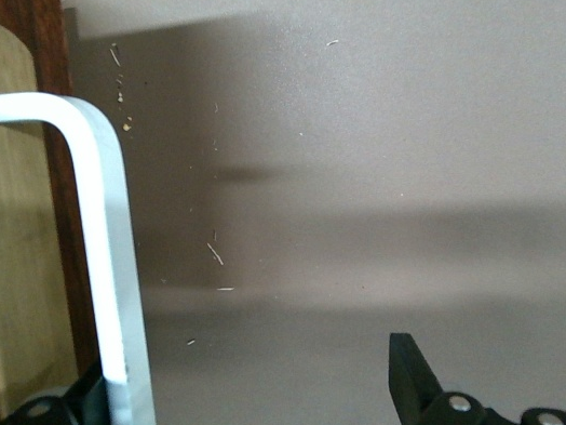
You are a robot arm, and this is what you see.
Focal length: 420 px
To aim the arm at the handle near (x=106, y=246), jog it 4 centimeters to the left and 5 centimeters up.
